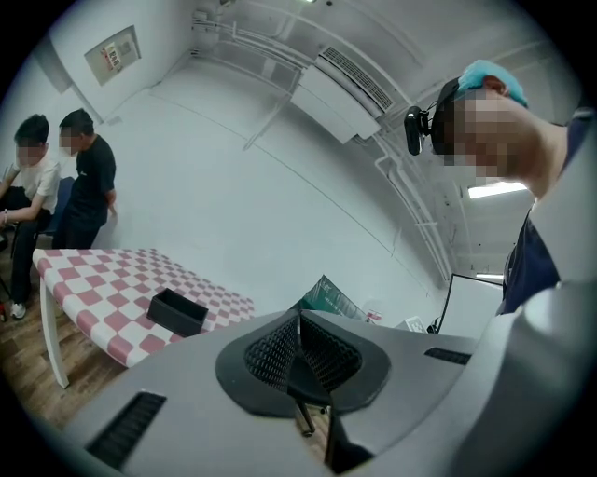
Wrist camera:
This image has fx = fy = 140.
The distance between the lens and the spot at column 291, row 135 is 1.46 m.
Subtracting the depth of the spot at column 191, row 299 from that of the spot at column 384, row 207 gives 1.42 m.
The black tray at column 177, row 311 lies at roughly 0.37 m from the camera.
Relative to the camera, the spot at column 263, row 275 sits at a depth of 1.28 m.
Measured from the camera, the spot at column 281, row 302 is 1.34 m away.
